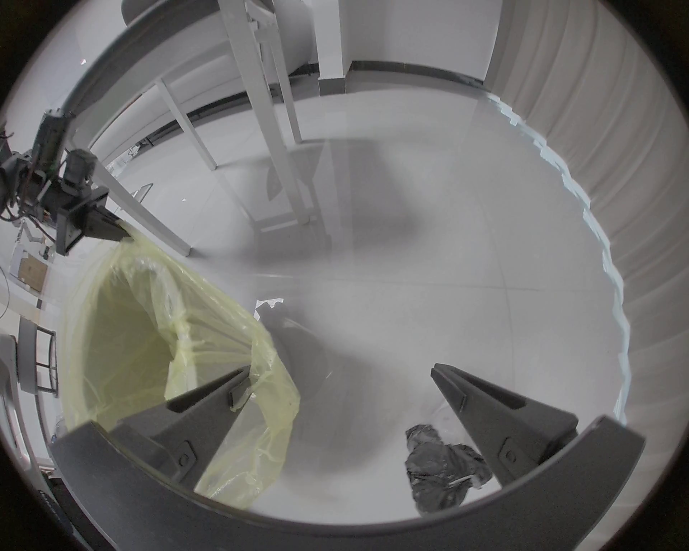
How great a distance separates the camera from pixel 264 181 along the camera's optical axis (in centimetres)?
48.3

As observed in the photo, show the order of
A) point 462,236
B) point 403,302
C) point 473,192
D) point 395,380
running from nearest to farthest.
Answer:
point 395,380, point 403,302, point 462,236, point 473,192

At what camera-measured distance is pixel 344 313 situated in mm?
330

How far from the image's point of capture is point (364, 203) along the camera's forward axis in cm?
42.3

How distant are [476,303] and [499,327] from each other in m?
0.072

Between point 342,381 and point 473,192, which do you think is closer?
point 342,381

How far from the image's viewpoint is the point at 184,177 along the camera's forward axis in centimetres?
56.4

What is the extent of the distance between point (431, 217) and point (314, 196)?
0.287 m

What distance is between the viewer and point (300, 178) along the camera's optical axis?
47.6 centimetres

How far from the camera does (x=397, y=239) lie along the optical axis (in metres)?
0.380

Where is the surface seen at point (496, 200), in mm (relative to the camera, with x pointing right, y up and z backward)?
(435, 217, -416)

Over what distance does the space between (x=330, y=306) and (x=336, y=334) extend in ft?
0.168

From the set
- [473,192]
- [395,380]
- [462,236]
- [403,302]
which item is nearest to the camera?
[395,380]

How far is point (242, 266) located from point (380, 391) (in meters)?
0.373

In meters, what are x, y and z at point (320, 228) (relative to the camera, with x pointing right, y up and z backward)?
(-0.052, 0.106, -0.403)

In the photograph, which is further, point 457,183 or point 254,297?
point 457,183

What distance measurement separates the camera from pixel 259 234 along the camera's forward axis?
0.410m

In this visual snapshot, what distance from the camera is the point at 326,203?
0.431 metres

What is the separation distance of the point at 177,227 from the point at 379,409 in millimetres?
721

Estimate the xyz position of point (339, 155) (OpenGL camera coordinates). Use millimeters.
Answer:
(-14, 366, -504)

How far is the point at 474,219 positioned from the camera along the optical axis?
39.2 centimetres

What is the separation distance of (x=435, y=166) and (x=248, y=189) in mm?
558
